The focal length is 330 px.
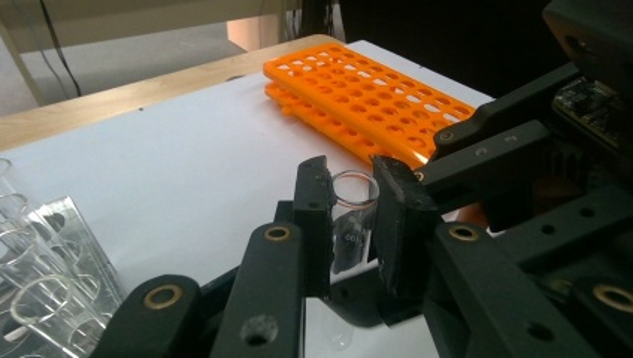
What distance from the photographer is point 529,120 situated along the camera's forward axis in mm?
122

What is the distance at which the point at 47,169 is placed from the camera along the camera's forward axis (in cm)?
28.6

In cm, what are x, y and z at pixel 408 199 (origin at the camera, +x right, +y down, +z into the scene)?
(2.3, 0.5, 8.0)

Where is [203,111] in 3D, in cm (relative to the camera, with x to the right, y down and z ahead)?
(-13.0, -7.9, 37.4)

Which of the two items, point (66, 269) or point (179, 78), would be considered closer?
point (66, 269)

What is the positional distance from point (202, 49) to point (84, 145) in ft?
6.510

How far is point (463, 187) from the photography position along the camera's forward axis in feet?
0.392

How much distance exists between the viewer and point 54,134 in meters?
0.350

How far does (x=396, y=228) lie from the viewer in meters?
0.078

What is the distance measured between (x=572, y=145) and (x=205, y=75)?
0.467m

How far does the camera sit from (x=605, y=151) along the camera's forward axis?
0.094 m

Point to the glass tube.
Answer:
[351,196]

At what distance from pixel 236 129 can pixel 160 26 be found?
4.244 feet

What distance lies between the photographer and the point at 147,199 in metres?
0.272

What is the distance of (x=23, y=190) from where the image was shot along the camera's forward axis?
0.875 feet

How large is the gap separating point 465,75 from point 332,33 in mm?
691

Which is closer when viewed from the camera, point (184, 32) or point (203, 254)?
point (203, 254)

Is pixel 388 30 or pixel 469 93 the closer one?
pixel 469 93
